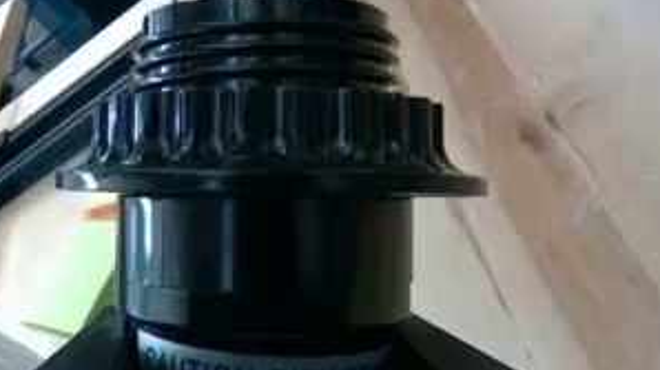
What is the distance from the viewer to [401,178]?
0.081 m

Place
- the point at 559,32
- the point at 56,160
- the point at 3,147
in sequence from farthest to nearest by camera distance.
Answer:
1. the point at 3,147
2. the point at 56,160
3. the point at 559,32

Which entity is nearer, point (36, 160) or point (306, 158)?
point (306, 158)

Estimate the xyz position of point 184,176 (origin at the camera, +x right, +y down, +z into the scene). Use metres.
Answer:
(-0.016, -0.001, 0.075)

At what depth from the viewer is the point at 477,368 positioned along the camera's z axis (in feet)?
0.279

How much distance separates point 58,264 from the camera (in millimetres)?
446

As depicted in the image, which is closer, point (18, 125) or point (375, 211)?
point (375, 211)

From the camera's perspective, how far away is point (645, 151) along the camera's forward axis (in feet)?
0.926

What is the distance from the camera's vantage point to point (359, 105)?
8.2cm

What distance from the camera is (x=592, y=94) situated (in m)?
0.312

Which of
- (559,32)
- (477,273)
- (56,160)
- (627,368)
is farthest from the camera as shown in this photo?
(56,160)

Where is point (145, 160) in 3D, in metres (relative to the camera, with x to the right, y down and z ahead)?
(-0.021, -0.003, 0.078)

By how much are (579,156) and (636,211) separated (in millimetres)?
35

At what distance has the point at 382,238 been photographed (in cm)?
8.4

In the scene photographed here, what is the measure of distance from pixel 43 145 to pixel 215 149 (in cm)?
51.9

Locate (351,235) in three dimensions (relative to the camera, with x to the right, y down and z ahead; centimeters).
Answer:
(0.2, 0.6, 8.0)

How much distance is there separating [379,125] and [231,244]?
0.021 meters

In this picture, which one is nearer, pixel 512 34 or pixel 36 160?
pixel 512 34

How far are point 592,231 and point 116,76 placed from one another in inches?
15.84

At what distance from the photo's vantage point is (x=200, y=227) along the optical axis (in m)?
0.078

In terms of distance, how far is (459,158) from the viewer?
0.327 m

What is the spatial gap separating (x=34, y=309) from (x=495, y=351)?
29.7cm

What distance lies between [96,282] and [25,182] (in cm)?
19.2
